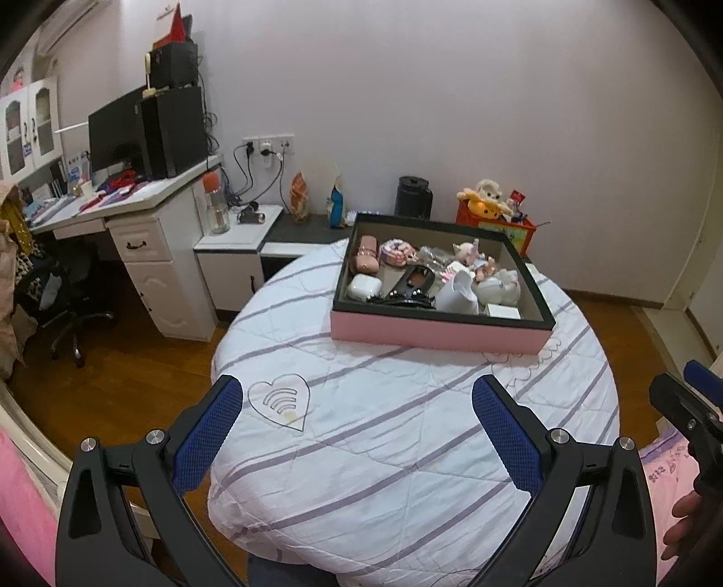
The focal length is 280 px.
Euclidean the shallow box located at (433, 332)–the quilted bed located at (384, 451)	14.3cm
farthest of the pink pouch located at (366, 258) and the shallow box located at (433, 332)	The pink pouch
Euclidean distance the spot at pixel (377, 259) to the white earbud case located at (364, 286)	5.3cm
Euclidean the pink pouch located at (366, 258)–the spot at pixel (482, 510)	34.4cm
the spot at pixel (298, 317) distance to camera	35.2cm
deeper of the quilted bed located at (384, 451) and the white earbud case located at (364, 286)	The white earbud case
